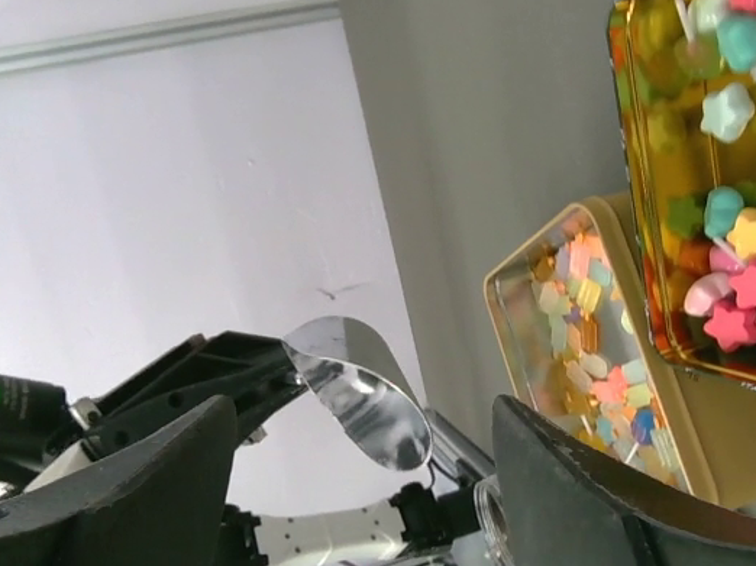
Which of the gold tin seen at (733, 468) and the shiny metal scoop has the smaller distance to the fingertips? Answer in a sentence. The hand is nearer to either the gold tin seen at (733, 468) or the shiny metal scoop, and that one is the shiny metal scoop.
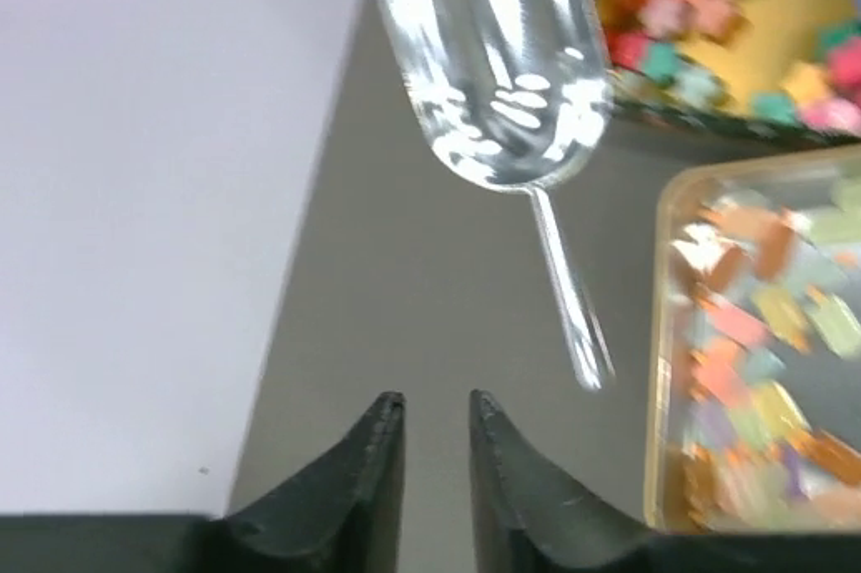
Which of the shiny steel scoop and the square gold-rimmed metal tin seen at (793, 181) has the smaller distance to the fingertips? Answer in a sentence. The hand is nearer to either the shiny steel scoop or the square gold-rimmed metal tin seen at (793, 181), and that one is the shiny steel scoop.
